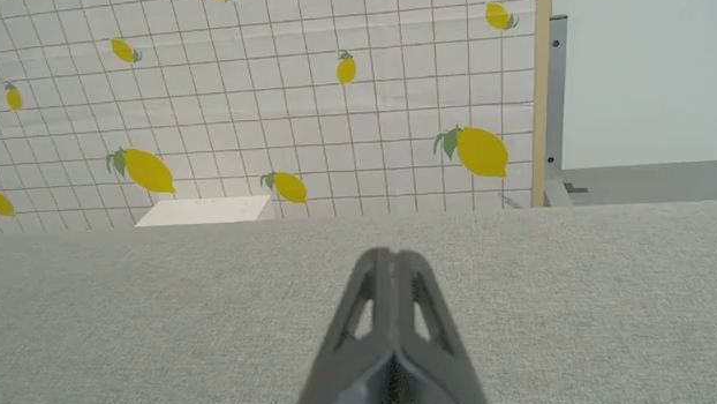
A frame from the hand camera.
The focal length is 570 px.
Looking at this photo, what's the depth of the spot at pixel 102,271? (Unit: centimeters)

about 40.8 cm

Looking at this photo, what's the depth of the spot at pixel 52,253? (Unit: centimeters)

about 45.2 cm

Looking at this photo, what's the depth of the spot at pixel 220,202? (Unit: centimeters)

about 101.3 cm

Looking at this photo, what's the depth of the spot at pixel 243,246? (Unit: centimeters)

about 41.4 cm

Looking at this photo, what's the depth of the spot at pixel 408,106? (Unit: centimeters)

about 89.5 cm

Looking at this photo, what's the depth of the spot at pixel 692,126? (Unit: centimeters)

about 102.6 cm

